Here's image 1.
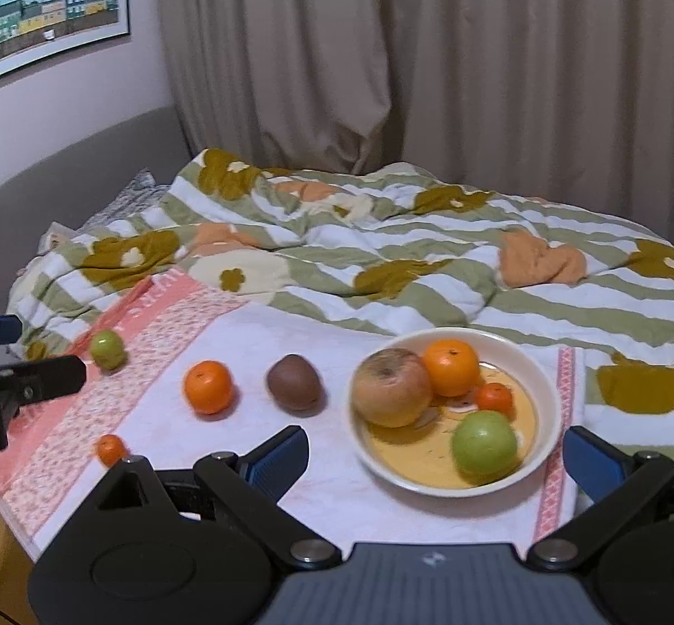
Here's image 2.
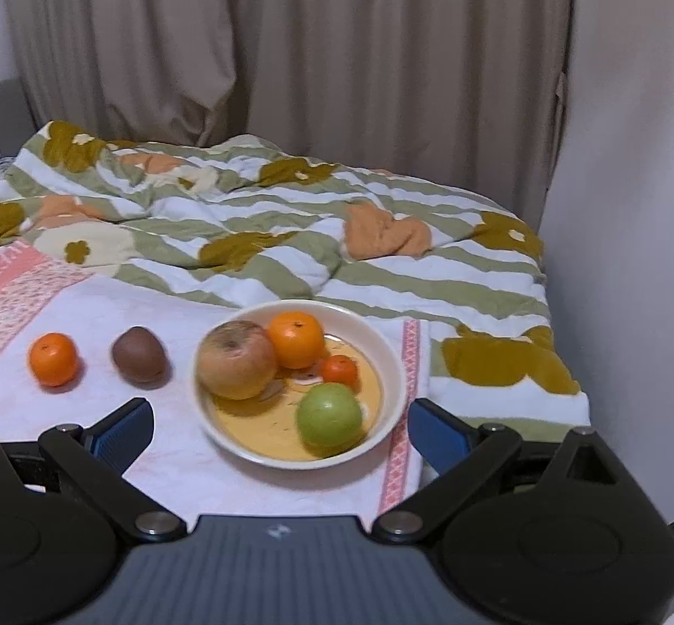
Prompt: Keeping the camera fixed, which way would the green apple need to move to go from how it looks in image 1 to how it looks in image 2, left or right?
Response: left

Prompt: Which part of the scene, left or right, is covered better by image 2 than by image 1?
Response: right

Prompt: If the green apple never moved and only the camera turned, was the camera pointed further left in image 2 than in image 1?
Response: no

